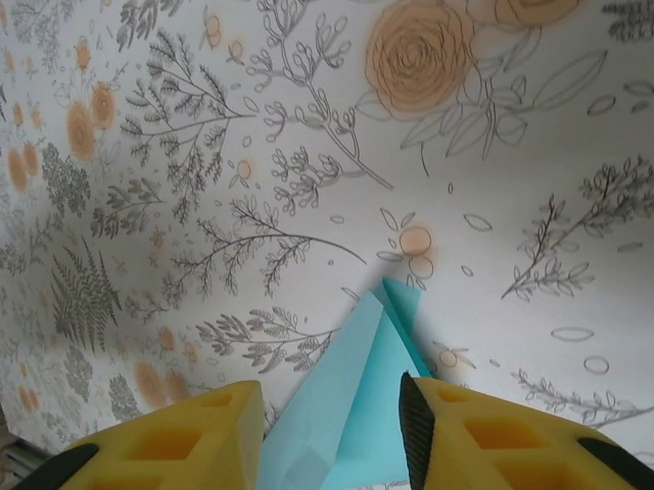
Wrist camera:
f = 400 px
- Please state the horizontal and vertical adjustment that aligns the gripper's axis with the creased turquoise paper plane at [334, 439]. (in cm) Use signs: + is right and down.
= [0.1, 8.4]
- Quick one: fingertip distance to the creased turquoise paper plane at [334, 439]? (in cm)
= 10.0
